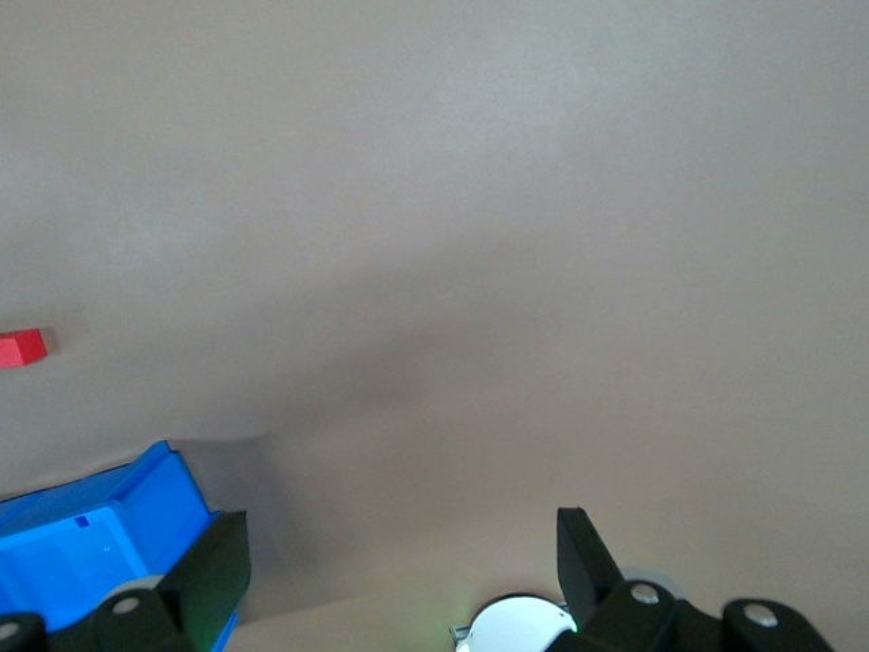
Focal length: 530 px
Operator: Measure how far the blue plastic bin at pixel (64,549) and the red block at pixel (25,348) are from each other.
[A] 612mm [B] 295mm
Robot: [B] 295mm
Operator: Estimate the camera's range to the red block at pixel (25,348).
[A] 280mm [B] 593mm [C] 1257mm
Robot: [B] 593mm
